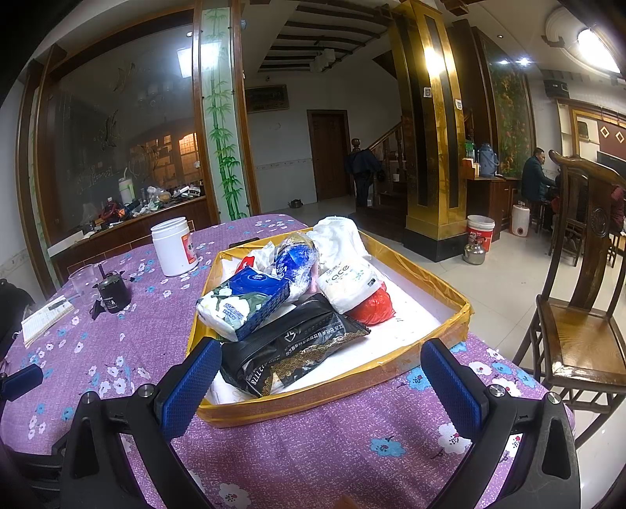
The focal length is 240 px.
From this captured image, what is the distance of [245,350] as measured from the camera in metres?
0.156

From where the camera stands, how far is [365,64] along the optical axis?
3.720 meters

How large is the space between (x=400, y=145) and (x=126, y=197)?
3703mm

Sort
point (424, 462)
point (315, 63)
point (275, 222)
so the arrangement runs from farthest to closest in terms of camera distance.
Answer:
point (315, 63)
point (275, 222)
point (424, 462)

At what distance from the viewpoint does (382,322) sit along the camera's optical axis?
0.228 meters

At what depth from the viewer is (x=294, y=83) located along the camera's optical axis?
3773 millimetres

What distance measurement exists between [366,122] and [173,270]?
537.4 centimetres

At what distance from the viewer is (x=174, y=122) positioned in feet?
3.386

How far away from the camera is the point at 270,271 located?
0.853 ft

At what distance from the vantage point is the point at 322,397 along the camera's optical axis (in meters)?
0.150

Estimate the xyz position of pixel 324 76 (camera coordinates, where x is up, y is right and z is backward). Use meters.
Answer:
(4.037, 0.103, -3.840)

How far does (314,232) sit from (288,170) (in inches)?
181.36

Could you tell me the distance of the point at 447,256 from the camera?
200.9 cm

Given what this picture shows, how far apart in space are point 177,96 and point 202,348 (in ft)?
5.186

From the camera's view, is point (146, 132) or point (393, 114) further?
point (393, 114)

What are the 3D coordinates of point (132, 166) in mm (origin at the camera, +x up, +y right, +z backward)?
(625, -1137, -1032)

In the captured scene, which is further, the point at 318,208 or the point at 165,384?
the point at 318,208
